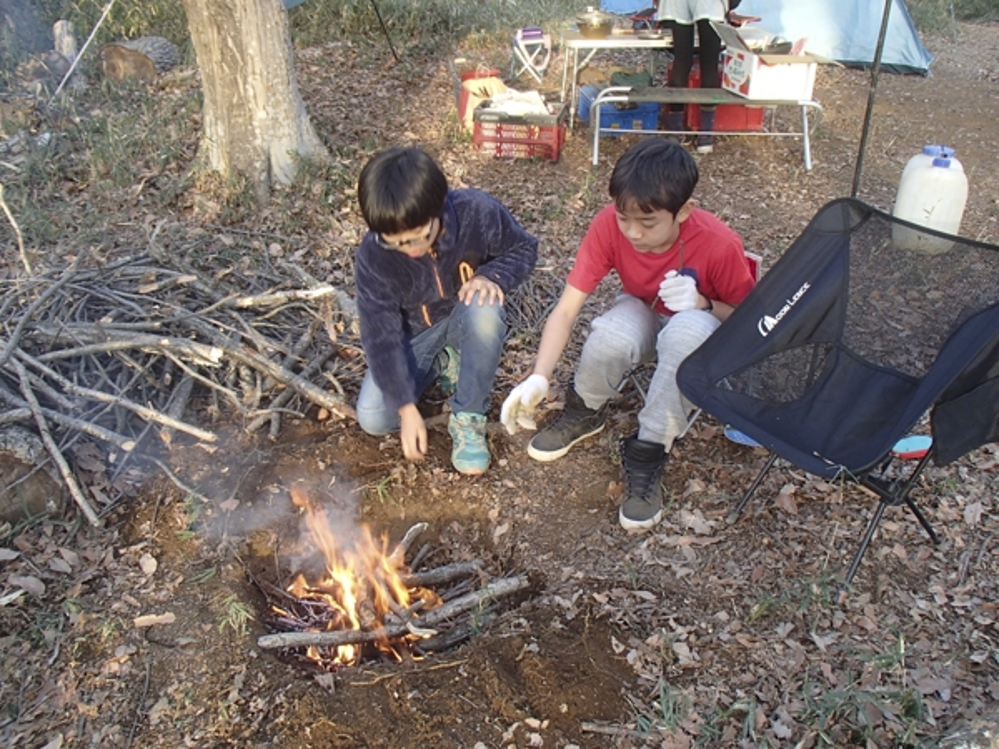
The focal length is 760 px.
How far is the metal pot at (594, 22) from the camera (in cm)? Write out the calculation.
Opposite edges: (576, 22), (612, 22)
Physical size ≈ 30.3 cm
Size in the image = 612 - 576 = 36 px
Depth = focal length * physical size / size in the image = 760 * 30.3 / 36 = 639.7 cm
